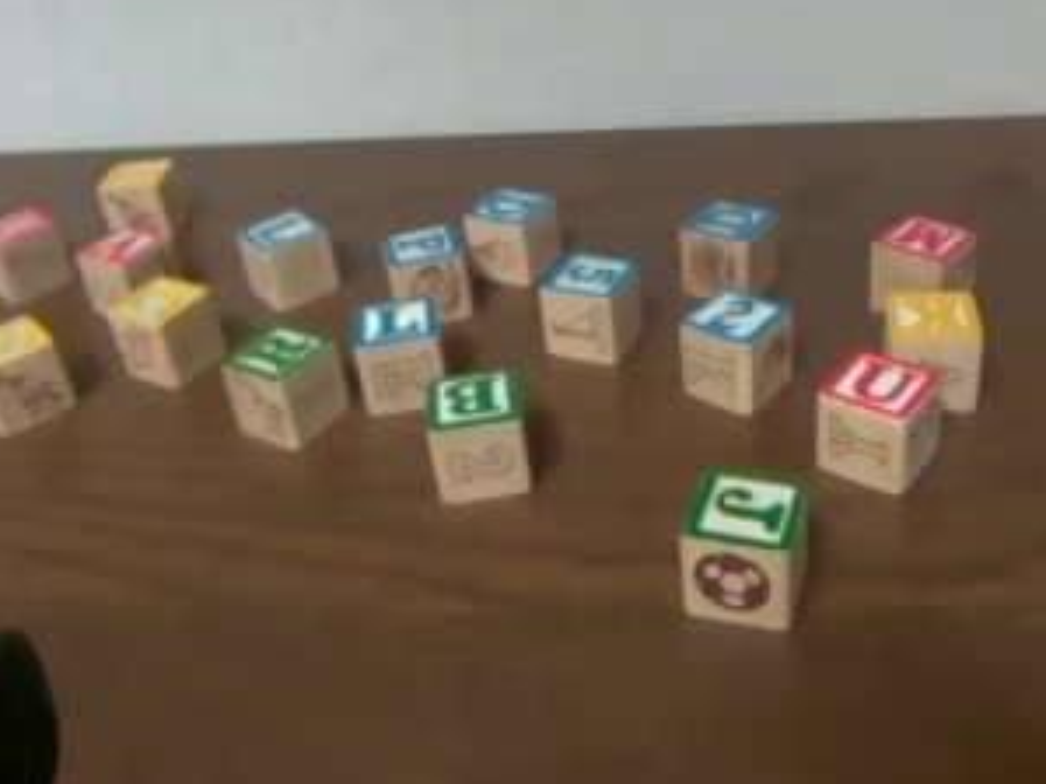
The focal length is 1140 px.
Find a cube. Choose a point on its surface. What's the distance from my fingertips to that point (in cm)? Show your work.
Where the fingertips would meet: at (598, 722), depth ≈ 9.5 cm
Cube: at (872, 414), depth ≈ 34.9 cm
Forward = object depth − fingertip depth = 34.9 − 9.5 = 25.4 cm
Right of the fingertips ≈ 8.4 cm
Down from the fingertips ≈ -0.1 cm
Distance = √(forward² + right² + down²) = √(25.4² + 8.4² + (-0.1)²) = 26.8 cm
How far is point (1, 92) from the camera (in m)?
0.663
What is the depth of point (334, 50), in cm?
62.4
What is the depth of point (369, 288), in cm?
49.8
